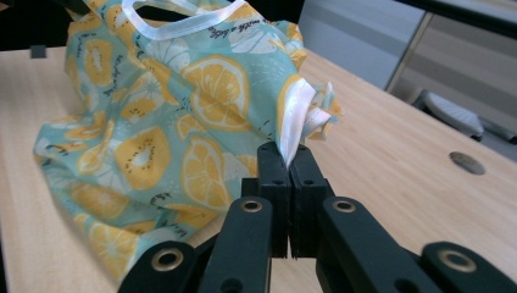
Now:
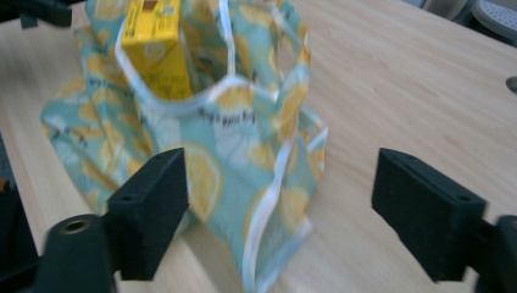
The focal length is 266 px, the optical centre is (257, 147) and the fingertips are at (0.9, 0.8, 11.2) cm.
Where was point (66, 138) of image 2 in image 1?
[56, 163]
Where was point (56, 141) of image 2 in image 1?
[47, 168]
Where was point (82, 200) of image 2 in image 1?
[65, 229]
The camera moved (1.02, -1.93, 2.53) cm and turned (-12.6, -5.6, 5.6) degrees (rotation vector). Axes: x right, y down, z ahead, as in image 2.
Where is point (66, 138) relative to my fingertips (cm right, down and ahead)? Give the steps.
Same point in image 1: (56, 163)
Lens distortion: small
Without the rotation = (56, 163) rotated by (12.6, 5.6, -5.6) degrees = (93, 122)
Shift in x = 93 - 66 = 27 px
Pixels from centre = 93 - 257 = -164 px
Depth = (focal length * move right - pixels from centre * move ahead) / shift = (266 * 1.02 - (-164) * 2.53) / 27 = (271.32 - (-414.92)) / 27 = 686.24 / 27 = 25.4 cm
Right of the camera: about -18.5 cm
Down from the camera: about -0.8 cm
Offset = (right, down, depth) - fingertips = (-18.5, -0.8, 25.4) - (0.9, 0.8, 11.2) = (-19.4, -1.6, 14.2) cm
Would closing now pinch that exact spot? no
